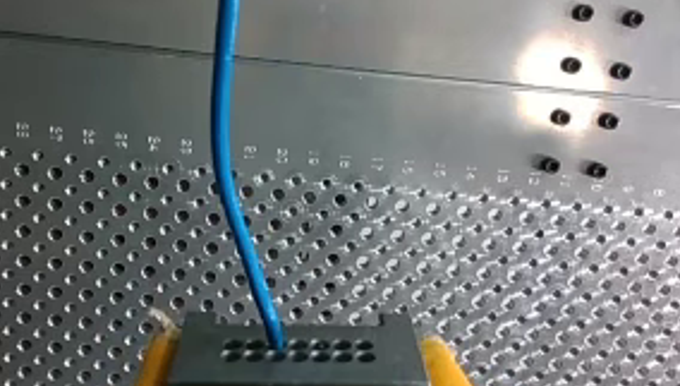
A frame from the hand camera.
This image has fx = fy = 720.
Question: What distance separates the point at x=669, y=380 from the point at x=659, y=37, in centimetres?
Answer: 23.0 cm.

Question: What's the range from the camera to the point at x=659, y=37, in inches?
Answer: 17.8 in.

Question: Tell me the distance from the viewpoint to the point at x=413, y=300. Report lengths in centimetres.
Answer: 48.1 cm.

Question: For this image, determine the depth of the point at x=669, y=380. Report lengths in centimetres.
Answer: 50.7 cm.

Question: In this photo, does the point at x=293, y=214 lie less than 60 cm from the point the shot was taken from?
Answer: Yes.

